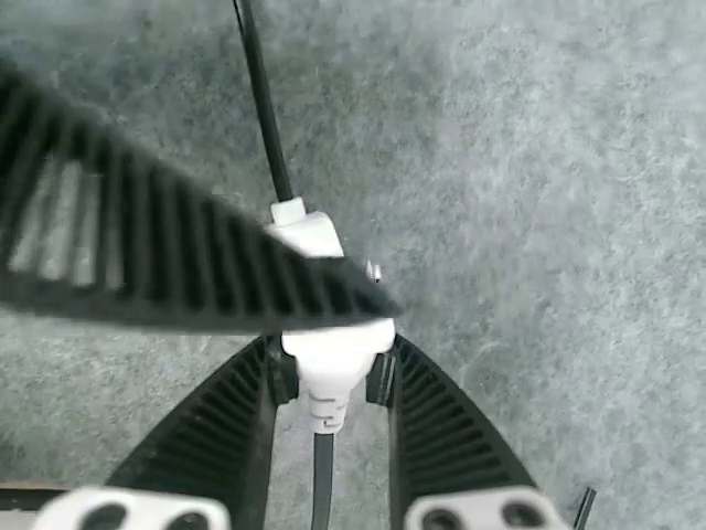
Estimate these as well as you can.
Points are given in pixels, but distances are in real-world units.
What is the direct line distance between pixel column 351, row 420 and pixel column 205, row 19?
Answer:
The 3D distance between pixel column 351, row 420 and pixel column 205, row 19 comes to 16 cm.
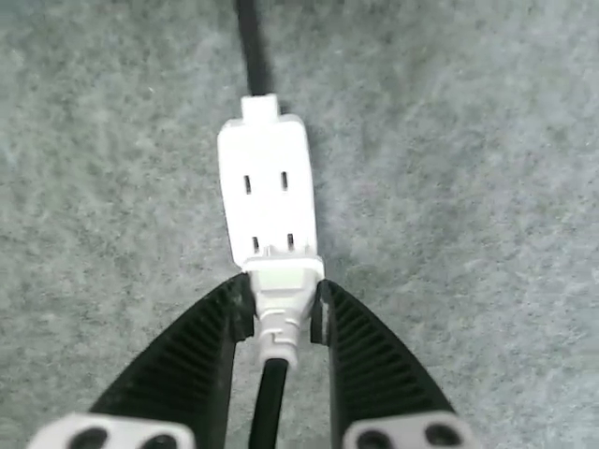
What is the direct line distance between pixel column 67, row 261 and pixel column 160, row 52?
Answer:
The 3D distance between pixel column 67, row 261 and pixel column 160, row 52 comes to 9 cm.
